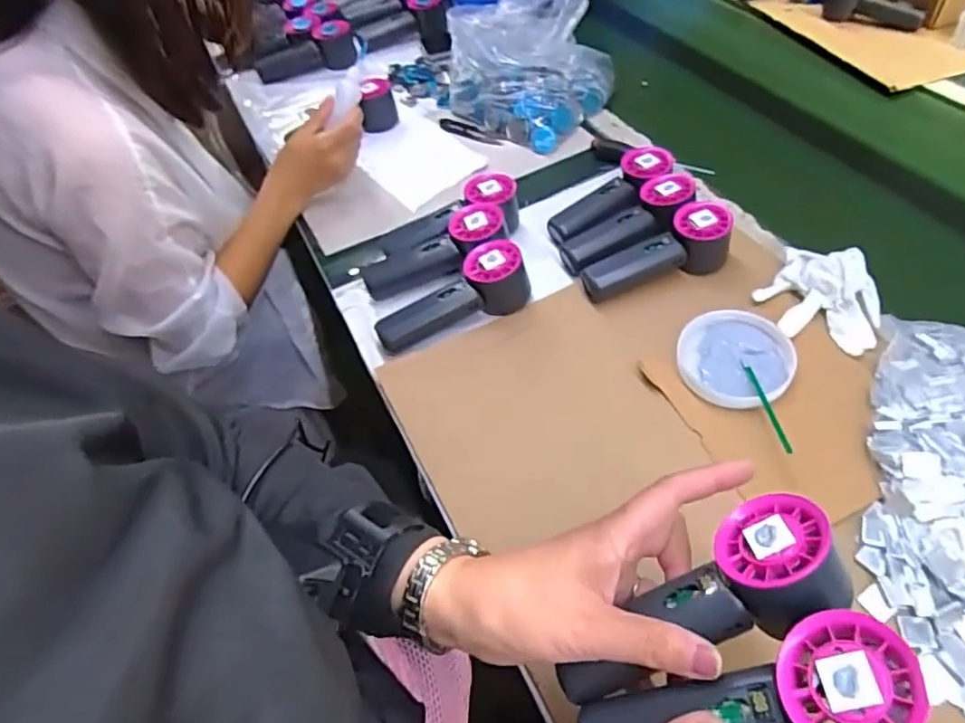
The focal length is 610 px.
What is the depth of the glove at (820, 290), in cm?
57.2
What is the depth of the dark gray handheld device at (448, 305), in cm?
58.7
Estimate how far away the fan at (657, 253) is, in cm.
61.0
